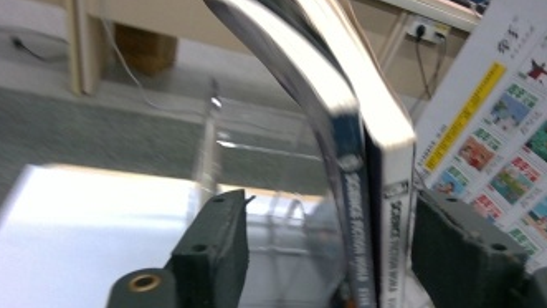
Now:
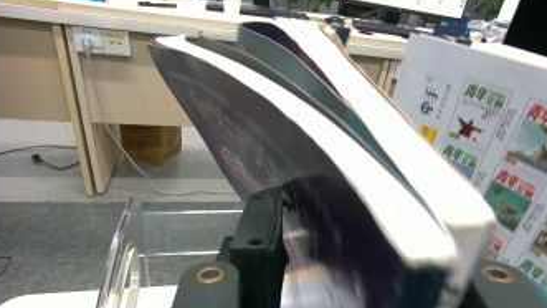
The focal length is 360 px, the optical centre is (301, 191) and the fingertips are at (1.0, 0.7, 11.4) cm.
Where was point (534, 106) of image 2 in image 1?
out of view
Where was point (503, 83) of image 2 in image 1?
out of view
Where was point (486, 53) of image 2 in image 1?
out of view
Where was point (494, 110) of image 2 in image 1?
out of view
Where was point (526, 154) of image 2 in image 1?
out of view
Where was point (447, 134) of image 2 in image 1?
[515, 74]
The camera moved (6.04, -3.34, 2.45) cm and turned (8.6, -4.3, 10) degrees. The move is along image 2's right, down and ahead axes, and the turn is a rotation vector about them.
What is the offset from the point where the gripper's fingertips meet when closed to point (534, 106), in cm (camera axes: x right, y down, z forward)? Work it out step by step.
Match in image 1: out of view, so can't triangulate
Depth ≈ 17.2 cm
Right of the camera ≈ 11.3 cm
Down from the camera ≈ -4.1 cm
Offset = (right, down, depth) - fingertips = (11.3, -4.1, 17.2) - (1.0, 0.7, 11.4) = (10.3, -4.8, 5.8) cm
Between the fingers? no
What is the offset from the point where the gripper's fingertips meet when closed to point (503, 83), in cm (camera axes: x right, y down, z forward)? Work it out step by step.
Match in image 1: out of view, so can't triangulate
Depth ≈ 18.0 cm
Right of the camera = (x - centre x) · depth / focal length = (503 - 301) · 18.0 / 360 = 10.1 cm
Down from the camera = (y - centre y) · depth / focal length = (83 - 191) · 18.0 / 360 = -5.4 cm
Offset = (right, down, depth) - fingertips = (10.1, -5.4, 18.0) - (1.0, 0.7, 11.4) = (9.1, -6.1, 6.6) cm
Between the fingers? no
